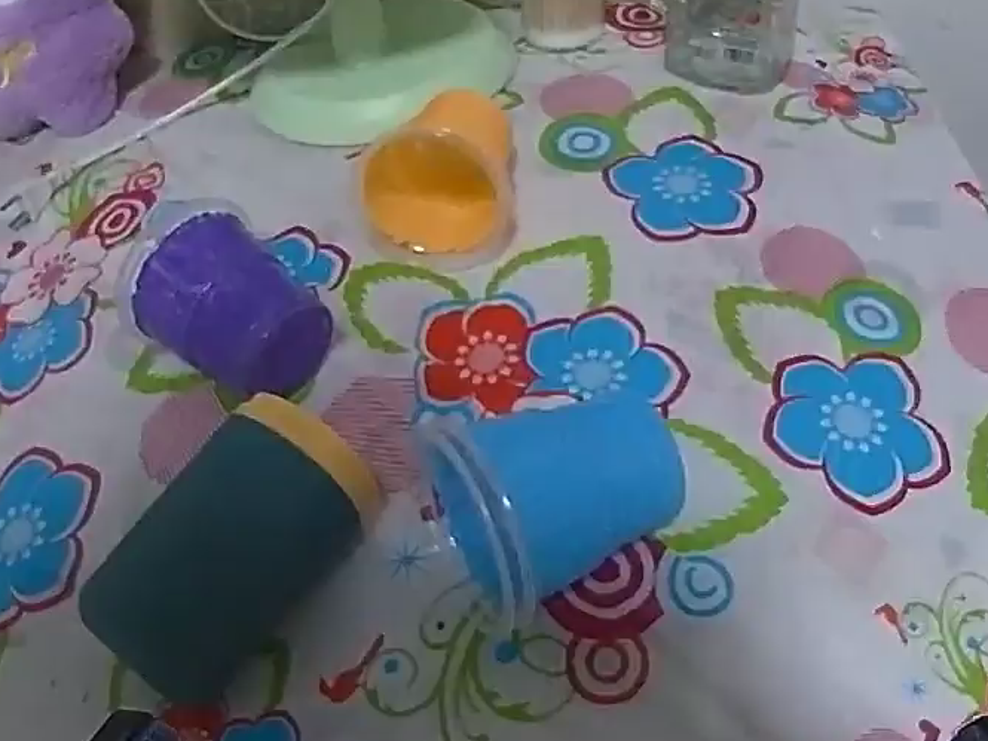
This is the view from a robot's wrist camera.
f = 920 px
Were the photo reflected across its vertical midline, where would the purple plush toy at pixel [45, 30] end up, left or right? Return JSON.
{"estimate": "right"}

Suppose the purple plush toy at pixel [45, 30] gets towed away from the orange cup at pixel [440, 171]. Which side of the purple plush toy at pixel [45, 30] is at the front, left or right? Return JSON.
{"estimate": "left"}

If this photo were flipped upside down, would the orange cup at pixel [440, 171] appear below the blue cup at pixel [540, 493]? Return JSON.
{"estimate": "yes"}

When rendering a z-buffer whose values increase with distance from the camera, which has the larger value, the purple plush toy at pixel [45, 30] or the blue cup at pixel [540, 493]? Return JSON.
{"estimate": "the purple plush toy"}

